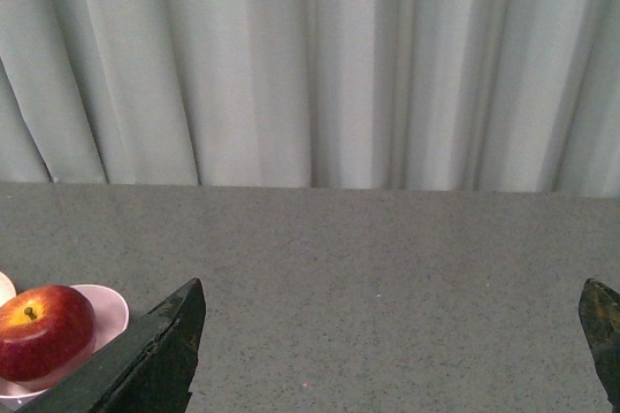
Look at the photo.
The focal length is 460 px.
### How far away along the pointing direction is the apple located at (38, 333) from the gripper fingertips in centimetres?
17.7

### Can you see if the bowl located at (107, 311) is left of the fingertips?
Yes.

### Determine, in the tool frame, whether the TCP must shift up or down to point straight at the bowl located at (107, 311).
down

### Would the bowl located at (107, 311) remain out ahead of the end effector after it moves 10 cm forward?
Yes.

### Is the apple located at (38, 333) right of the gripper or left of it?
left

